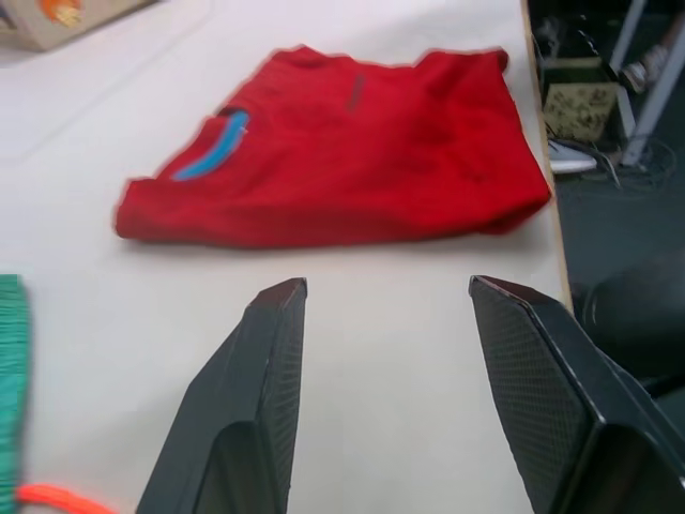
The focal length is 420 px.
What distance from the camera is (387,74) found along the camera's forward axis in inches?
13.22

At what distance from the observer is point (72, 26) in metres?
0.516

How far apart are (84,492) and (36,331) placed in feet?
0.294

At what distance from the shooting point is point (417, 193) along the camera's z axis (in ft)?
0.724

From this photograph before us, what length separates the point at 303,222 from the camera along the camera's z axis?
217 millimetres

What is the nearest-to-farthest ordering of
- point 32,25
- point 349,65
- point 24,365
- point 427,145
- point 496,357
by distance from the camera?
point 496,357 < point 24,365 < point 427,145 < point 349,65 < point 32,25

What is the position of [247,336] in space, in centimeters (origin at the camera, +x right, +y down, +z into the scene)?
(-1.5, 1.3, 6.9)

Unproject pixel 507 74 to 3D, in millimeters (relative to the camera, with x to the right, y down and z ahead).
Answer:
(138, -149, 345)

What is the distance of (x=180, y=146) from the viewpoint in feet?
1.059

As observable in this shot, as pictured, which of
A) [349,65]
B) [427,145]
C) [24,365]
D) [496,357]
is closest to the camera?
[496,357]

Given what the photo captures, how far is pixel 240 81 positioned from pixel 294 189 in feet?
0.730

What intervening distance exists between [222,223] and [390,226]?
89mm

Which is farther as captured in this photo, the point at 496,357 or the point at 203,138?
the point at 203,138

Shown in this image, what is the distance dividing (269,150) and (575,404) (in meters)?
0.230

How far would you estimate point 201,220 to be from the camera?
0.752 feet

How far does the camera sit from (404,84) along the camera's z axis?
1.052ft

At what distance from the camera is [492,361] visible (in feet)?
0.289

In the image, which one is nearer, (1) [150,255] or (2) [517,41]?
(1) [150,255]

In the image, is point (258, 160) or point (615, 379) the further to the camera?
point (258, 160)

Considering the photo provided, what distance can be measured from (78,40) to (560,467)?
70.9 centimetres

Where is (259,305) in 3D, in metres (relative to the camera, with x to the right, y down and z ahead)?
(-0.015, 0.009, 0.077)

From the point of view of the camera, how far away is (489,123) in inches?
10.01

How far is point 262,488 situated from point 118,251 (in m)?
0.210
